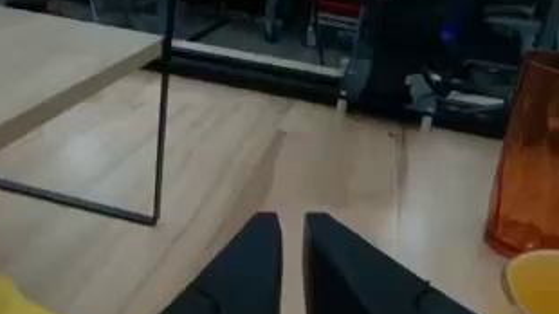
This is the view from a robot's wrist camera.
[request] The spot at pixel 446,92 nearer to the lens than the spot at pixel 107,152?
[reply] no
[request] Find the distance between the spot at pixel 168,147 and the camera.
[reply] roughly 56.5 cm
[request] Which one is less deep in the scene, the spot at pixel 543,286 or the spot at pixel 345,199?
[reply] the spot at pixel 543,286
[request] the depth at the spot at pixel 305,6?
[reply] roughly 425.4 cm
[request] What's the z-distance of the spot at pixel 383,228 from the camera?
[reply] roughly 48.0 cm
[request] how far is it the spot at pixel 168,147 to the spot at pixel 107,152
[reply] roughly 6.0 cm
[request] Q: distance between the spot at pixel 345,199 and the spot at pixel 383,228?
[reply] roughly 4.8 cm
